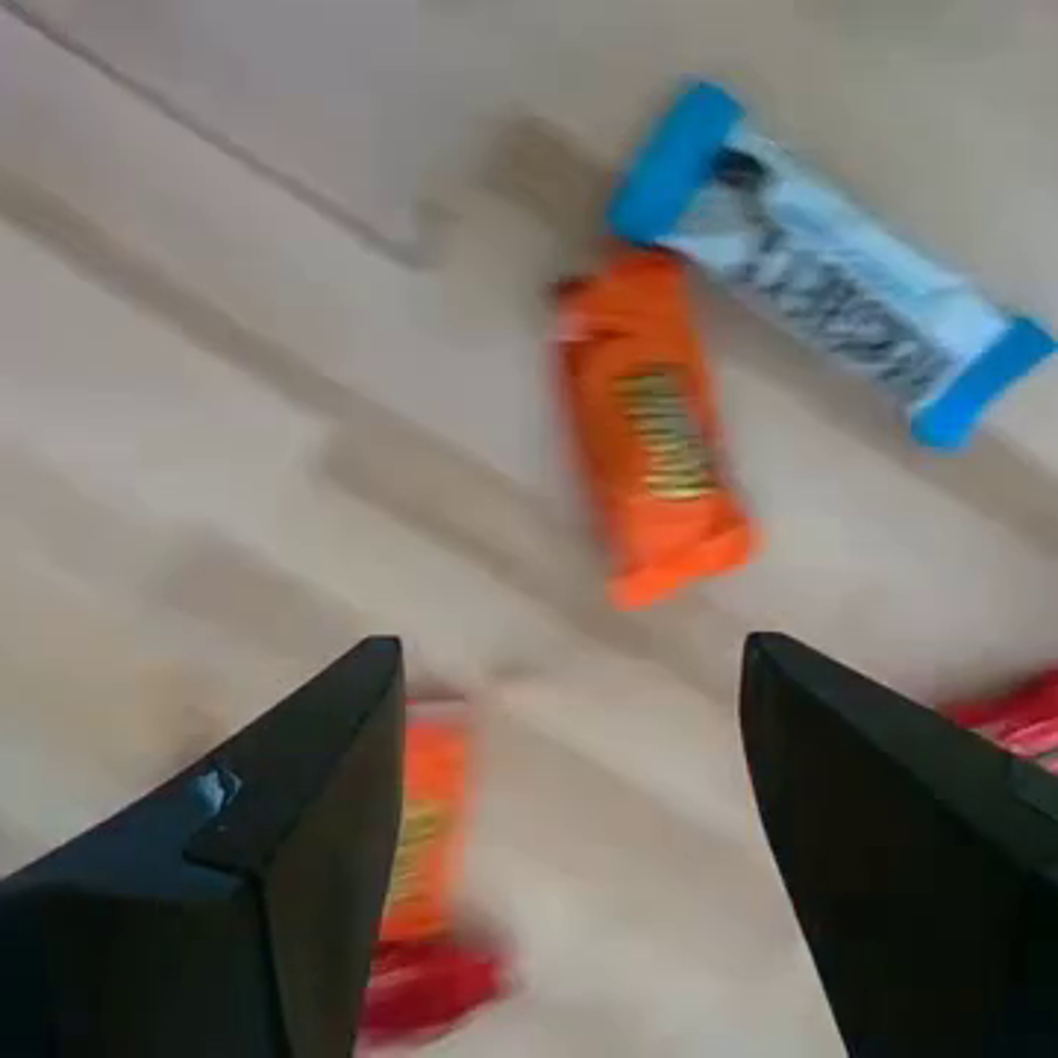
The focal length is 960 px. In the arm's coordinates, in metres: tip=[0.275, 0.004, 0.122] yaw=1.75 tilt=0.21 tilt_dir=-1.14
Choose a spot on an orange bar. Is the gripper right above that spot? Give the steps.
Orange bar: pixel (656, 427)
Going straight down, the gripper lands at: (655, 412)
Error right in the image ≈ 0.000 m
Error up in the image ≈ -0.003 m
Image right, in the arm's axes = (cos(yaw), sin(yaw)) = (cos(1.75), sin(1.75)) = (-0.178, 0.984)
Image up, in the arm's axes = (-sin(yaw), cos(yaw)) = (-0.984, -0.178)
Move = error right * image right + error up * image up = 0.000 * (-0.178, 0.984) + (-0.003) * (-0.984, -0.178) = (0.003, 0.001) m
Target = tip + move = (0.275, 0.004) + (0.003, 0.001) = (0.278, 0.005) m
Distance to move = sqrt(0.003^2 + 0.001^2) = 0.003 m
Lined up (within 0.02 m)? 0.003 < 0.02, so yes
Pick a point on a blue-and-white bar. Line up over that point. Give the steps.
Blue-and-white bar: pixel (836, 265)
Going straight down, the gripper lands at: (655, 412)
Error right in the image ≈ 0.035 m
Error up in the image ≈ 0.030 m
Image right, in the arm's axes = (cos(yaw), sin(yaw)) = (cos(1.75), sin(1.75)) = (-0.178, 0.984)
Image up, in the arm's axes = (-sin(yaw), cos(yaw)) = (-0.984, -0.178)
Move = error right * image right + error up * image up = 0.035 * (-0.178, 0.984) + 0.030 * (-0.984, -0.178) = (-0.036, 0.029) m
Target = tip + move = (0.275, 0.004) + (-0.036, 0.029) = (0.239, 0.033) m
Distance to move = sqrt((-0.036)^2 + 0.029^2) = 0.046 m
Lined up to begin with (within 0.02 m)? 0.046 >= 0.02, so no
